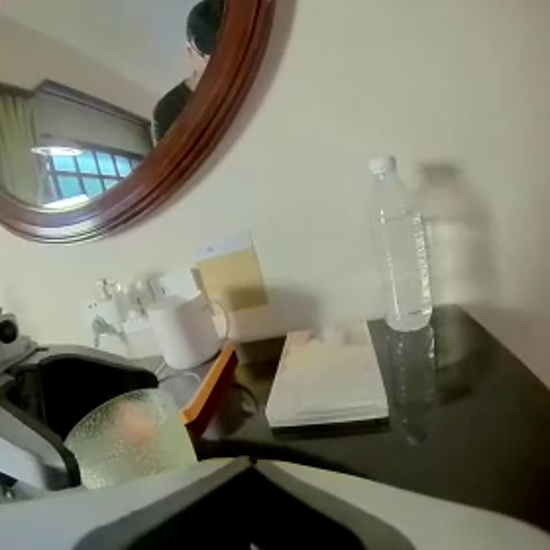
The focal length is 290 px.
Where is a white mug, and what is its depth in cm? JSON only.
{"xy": [181, 323], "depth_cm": 38.0}
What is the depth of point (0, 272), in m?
0.591
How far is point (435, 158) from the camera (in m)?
0.344
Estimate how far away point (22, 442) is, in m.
0.124
